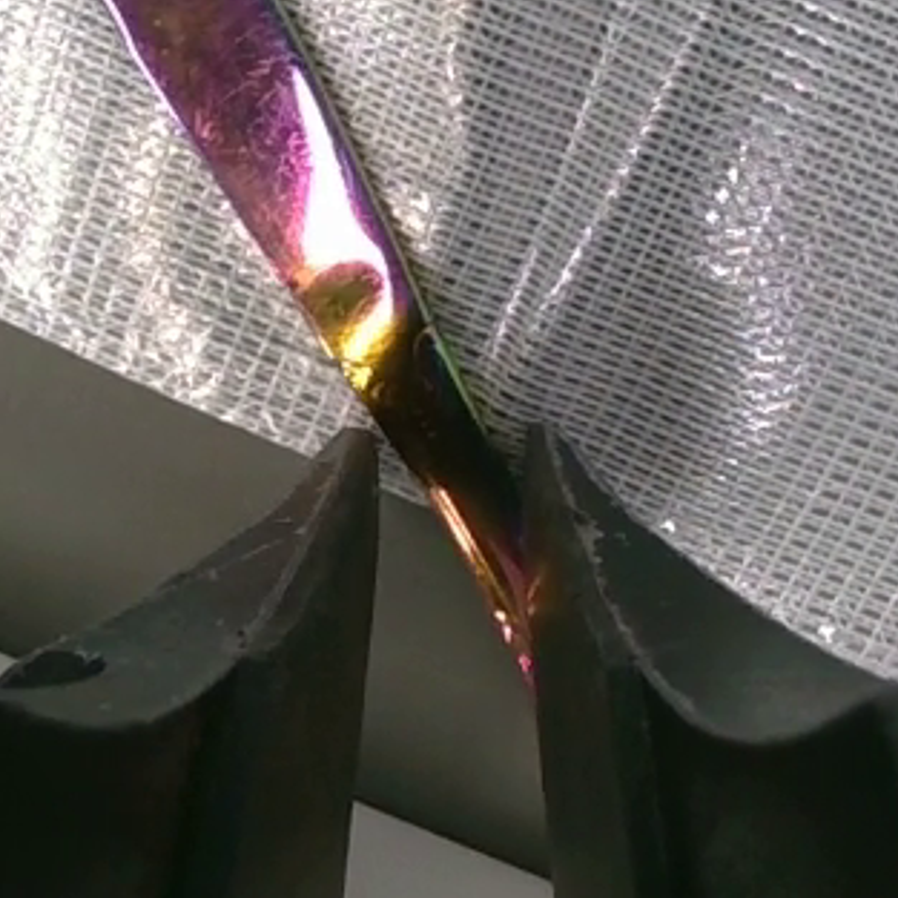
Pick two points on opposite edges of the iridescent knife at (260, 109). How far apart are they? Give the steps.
Physical size ≈ 1.7 cm
Edge pixels: (196, 145), (314, 79)
Size in the image = √((314 - 196)² + (145 - 79)²) = 135 px
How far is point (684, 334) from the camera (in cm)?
14.3
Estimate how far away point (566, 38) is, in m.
0.13
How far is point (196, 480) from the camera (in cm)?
15.6
